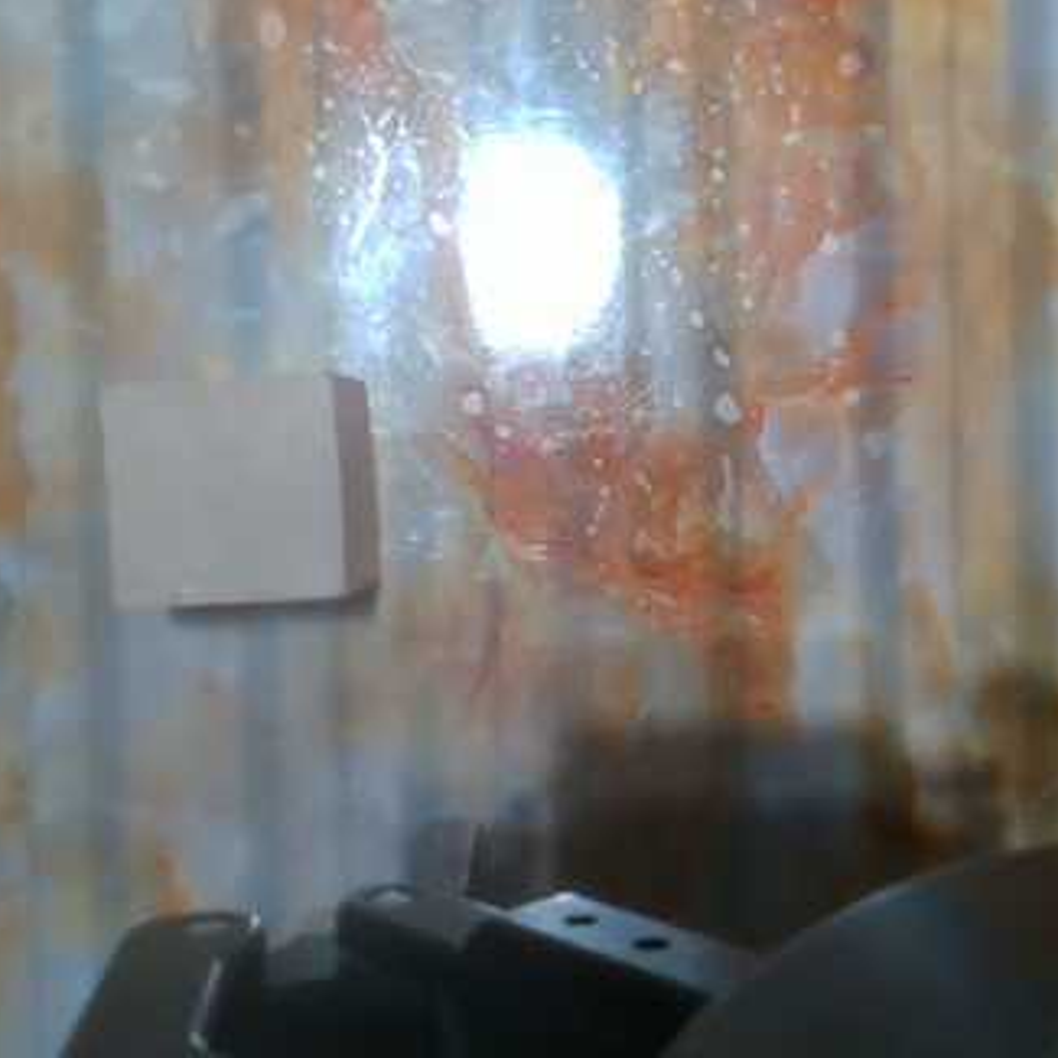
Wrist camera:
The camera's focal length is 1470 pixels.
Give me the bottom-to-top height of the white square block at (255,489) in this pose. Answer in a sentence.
The white square block at (255,489) rises 6.2 cm from the table.
